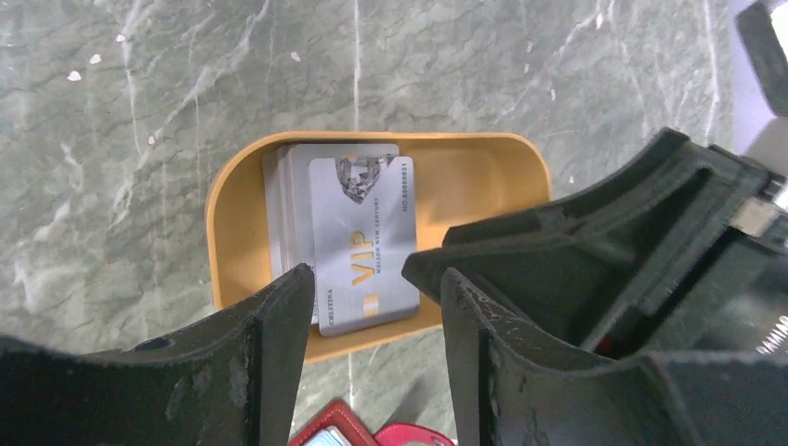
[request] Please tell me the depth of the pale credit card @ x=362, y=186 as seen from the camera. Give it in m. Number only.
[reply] 0.195
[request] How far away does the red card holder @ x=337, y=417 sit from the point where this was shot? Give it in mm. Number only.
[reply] 236
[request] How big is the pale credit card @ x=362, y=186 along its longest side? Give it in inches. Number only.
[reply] 3.3
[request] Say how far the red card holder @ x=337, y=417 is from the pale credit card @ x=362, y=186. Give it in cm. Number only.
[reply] 14.0
